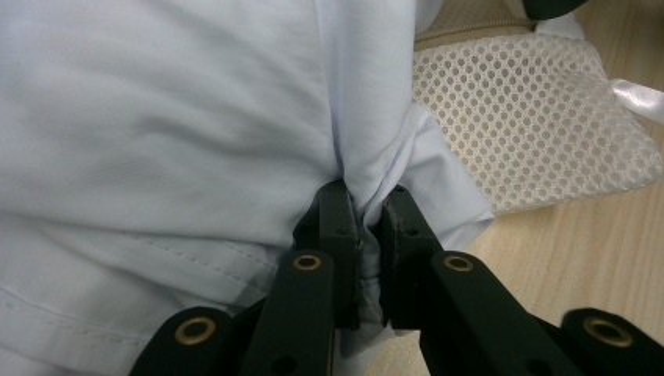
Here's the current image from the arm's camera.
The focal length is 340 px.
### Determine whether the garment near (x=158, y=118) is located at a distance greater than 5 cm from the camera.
yes

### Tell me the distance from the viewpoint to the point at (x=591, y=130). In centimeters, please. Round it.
approximately 12 cm

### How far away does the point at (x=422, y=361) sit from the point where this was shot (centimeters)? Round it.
approximately 10 cm

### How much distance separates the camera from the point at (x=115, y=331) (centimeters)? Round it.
approximately 9 cm

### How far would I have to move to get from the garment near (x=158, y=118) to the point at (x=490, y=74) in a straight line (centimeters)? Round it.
approximately 12 cm

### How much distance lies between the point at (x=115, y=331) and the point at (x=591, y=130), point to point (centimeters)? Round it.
approximately 17 cm

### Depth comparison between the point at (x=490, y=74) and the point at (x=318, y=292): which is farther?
the point at (x=490, y=74)

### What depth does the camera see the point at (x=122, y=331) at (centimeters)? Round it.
approximately 9 cm

